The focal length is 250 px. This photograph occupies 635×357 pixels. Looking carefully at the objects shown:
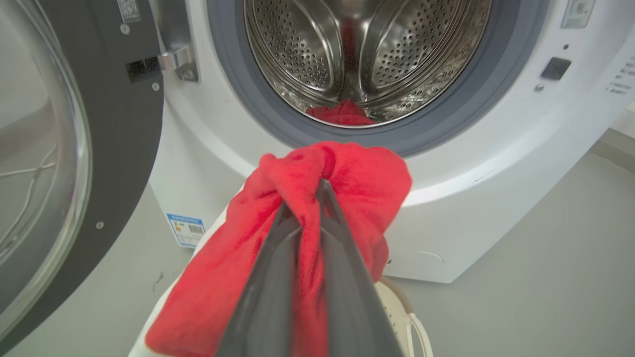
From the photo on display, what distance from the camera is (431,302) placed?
0.541m

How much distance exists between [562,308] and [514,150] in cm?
52.3

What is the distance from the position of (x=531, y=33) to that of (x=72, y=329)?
0.808 metres

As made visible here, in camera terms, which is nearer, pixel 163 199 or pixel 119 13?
pixel 119 13

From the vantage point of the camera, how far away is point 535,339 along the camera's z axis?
50.1 centimetres

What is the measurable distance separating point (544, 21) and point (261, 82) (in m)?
0.319

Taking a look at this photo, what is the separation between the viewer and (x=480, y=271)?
609mm

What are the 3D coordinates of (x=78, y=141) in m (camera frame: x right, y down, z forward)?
(-0.145, -0.022, 0.143)

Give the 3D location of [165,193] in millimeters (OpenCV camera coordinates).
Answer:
(-262, 25, 421)

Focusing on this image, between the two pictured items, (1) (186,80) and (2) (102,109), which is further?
(1) (186,80)

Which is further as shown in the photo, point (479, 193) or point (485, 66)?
point (479, 193)

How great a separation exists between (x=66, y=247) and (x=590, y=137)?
1.722 ft

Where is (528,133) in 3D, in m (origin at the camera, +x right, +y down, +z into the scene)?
(0.263, -0.056, 0.302)

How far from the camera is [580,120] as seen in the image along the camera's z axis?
0.270m

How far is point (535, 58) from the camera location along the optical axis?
0.252 meters

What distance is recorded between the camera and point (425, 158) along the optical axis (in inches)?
13.81

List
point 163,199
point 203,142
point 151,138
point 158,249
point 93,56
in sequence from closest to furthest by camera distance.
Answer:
point 93,56 → point 151,138 → point 203,142 → point 163,199 → point 158,249

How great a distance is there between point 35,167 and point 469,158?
1.521 ft

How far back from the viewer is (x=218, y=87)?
0.308 metres

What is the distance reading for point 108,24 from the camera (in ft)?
0.628

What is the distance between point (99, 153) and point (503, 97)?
43.1cm

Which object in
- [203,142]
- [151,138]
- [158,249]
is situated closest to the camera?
[151,138]

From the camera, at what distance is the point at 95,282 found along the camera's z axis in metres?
0.493
